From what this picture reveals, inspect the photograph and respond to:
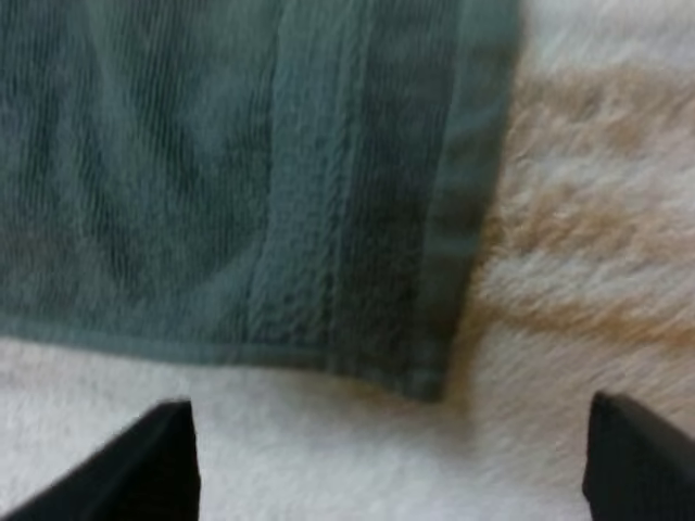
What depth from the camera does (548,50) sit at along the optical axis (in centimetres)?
20.9

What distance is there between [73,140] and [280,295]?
0.296 ft

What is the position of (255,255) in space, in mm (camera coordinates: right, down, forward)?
(-33, -5, 221)

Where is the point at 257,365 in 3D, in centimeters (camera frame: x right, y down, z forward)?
(-3.3, 3.2, 22.2)

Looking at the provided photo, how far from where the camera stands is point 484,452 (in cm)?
22.1

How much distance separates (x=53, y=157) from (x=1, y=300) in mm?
55

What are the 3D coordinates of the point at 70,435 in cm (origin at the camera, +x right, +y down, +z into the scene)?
(-10.4, 6.0, 24.3)

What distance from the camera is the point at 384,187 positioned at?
0.213 meters

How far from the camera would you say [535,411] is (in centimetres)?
21.8

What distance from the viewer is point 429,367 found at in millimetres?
220

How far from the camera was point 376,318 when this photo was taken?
218 millimetres

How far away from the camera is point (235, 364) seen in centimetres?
22.3

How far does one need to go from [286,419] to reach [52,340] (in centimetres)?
8.9

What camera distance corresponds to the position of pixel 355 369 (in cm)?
22.1

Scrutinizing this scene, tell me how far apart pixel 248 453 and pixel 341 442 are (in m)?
0.034

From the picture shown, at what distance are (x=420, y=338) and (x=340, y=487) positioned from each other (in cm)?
6.0

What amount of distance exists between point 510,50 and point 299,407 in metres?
0.137

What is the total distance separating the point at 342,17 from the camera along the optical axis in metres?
0.208
